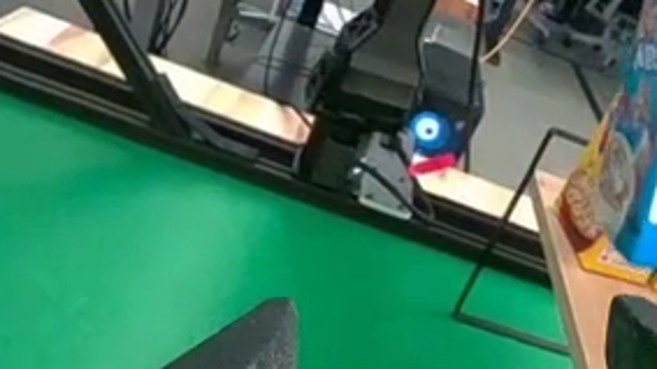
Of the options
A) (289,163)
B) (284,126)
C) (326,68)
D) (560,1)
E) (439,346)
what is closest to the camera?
(439,346)

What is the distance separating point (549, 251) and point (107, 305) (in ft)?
0.934

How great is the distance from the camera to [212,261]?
57.4cm

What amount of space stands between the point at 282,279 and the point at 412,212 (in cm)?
16.8

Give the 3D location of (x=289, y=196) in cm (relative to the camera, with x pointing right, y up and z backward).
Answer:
(-3.4, -1.1, -68.6)

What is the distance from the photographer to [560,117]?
12.332 ft

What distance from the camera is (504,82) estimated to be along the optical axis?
3930 mm

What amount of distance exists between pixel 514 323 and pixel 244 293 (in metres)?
0.234

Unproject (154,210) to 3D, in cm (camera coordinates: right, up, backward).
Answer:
(-13.4, -2.0, -60.5)

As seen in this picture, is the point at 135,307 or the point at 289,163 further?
the point at 289,163

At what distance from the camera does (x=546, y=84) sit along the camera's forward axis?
4.152m

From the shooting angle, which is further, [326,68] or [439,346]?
[326,68]

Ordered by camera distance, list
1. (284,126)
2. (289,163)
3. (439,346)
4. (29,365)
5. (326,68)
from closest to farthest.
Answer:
(29,365) < (439,346) < (326,68) < (289,163) < (284,126)

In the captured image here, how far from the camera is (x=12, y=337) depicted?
17.80 inches

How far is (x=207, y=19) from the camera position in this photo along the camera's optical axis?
261.3cm

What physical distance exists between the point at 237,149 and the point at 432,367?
269 millimetres

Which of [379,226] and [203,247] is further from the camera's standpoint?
[379,226]

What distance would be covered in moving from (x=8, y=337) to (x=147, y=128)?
0.272 meters

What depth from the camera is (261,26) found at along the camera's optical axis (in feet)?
9.321

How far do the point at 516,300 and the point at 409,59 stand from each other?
0.771 feet

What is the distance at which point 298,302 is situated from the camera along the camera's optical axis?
1.855 feet

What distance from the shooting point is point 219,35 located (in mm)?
2574

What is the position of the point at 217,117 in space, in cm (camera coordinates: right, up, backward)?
(-10.4, 6.4, -73.2)
